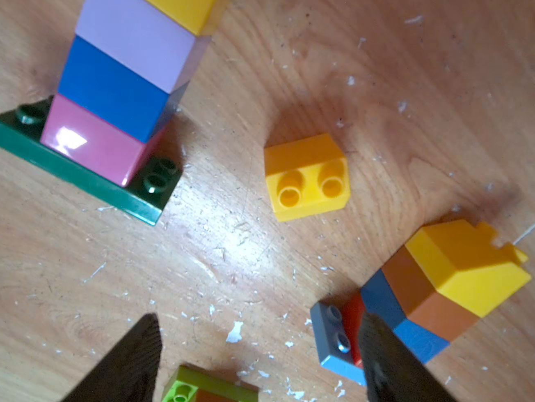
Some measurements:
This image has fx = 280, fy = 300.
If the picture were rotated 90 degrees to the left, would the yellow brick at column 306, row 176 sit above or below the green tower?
Above

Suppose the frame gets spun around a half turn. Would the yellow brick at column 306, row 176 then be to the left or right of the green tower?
Left

